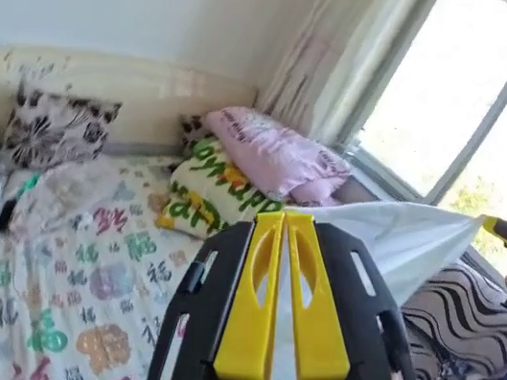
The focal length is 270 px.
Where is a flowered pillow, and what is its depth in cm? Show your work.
Position in the image: (207, 193)
Opposite edges: (183, 231), (242, 172)
Size in the image = √((242 − 183)² + (231 − 172)²) = 83 px
Actual size ≈ 42.6 cm
Depth = focal length × actual size ÷ size in the image = 270 × 42.6 ÷ 83 = 138.6 cm
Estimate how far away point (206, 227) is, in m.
1.319
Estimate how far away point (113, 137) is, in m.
1.519
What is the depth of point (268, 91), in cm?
182.2
